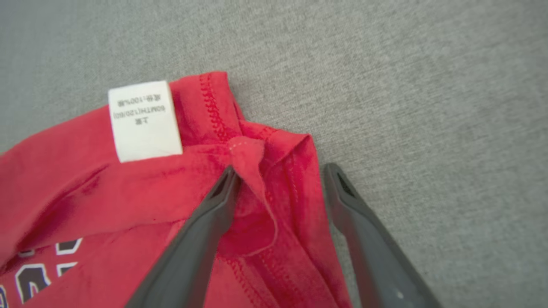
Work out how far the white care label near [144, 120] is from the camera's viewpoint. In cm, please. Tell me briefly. Looks like 9.4 cm.
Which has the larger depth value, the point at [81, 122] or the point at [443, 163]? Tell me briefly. The point at [81, 122] is more distant.
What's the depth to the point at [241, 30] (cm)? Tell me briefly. I'd say 11.4 cm.
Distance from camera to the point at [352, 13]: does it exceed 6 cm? Yes
